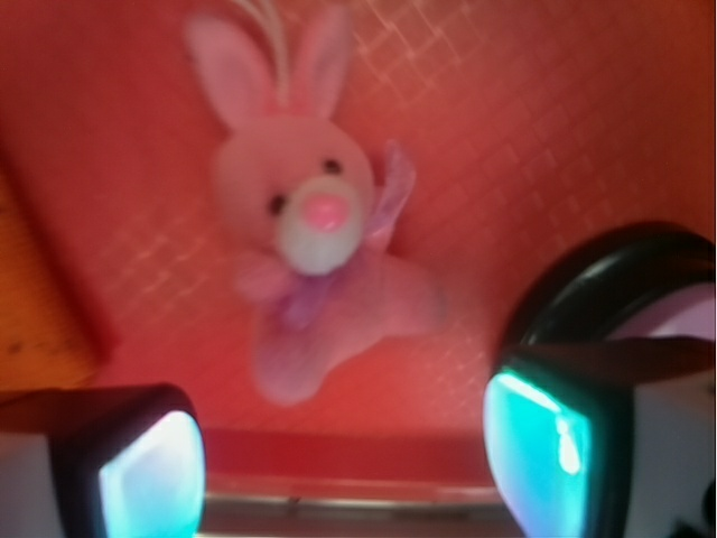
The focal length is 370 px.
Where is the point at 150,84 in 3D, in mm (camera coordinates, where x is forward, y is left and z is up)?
(82, 44, 44)

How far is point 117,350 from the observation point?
0.365 ft

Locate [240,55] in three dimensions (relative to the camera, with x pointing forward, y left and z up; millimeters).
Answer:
(70, 20, 43)

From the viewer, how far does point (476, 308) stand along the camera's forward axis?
10.7cm

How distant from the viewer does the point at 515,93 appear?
84mm

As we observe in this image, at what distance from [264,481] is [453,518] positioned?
0.245ft

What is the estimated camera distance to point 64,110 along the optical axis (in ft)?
0.273

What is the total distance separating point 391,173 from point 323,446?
0.096m

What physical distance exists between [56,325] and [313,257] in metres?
0.083

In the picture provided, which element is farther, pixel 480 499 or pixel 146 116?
pixel 480 499

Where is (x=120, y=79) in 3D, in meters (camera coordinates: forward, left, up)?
(0.081, 0.051, 0.045)

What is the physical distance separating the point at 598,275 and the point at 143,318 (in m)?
0.128

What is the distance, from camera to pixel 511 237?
99 mm

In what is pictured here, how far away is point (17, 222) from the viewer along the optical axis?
0.088m

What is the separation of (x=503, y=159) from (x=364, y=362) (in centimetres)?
7.0

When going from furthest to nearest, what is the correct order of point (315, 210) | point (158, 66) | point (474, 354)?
point (474, 354)
point (158, 66)
point (315, 210)

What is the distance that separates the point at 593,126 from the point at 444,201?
0.135 ft

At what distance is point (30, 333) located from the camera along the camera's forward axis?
0.097m

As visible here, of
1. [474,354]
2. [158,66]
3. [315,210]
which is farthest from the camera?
[474,354]

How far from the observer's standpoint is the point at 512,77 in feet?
0.272

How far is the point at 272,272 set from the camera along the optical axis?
0.228ft

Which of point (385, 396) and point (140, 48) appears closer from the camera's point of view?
point (140, 48)

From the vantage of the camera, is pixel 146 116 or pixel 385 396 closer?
pixel 146 116
